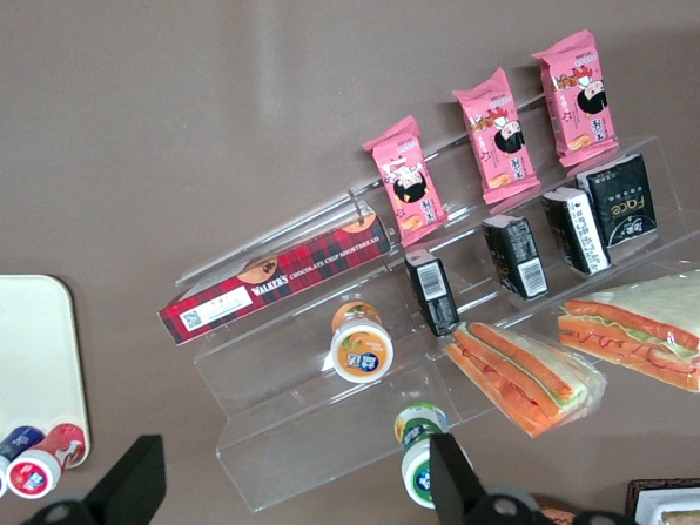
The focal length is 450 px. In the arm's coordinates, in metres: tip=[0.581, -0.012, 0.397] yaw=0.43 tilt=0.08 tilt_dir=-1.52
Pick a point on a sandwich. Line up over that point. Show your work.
Sandwich: at (542, 386)
Where the gripper would land: (329, 275)
Gap right in the picture ≈ 0.156 m
Gap up in the picture ≈ -0.058 m
Picture right, in the arm's axes = (cos(yaw), sin(yaw)) = (cos(0.43), sin(0.43)) = (0.909, 0.417)
Picture up, in the arm's axes = (-sin(yaw), cos(yaw)) = (-0.417, 0.909)
Move = gap right × picture right + gap up × picture up = 0.156 × (0.909, 0.417) + (-0.058) × (-0.417, 0.909) = (0.166, 0.012) m
Goal = tip + move = (0.581, -0.012) + (0.166, 0.012) = (0.747, 0.000) m
Distance to move = √(0.166² + 0.012²) = 0.166 m
Lined up to begin with (within 0.02 m)? 0.166 ≥ 0.02, so no
